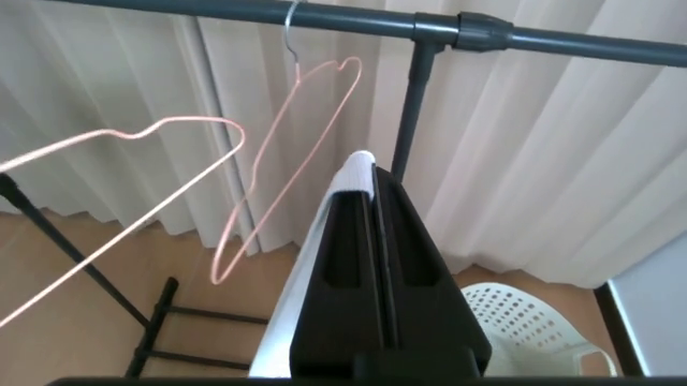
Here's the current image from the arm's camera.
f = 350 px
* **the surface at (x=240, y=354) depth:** 117.4 cm
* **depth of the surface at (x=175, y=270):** 134.9 cm
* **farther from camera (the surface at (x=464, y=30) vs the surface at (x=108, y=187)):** the surface at (x=108, y=187)
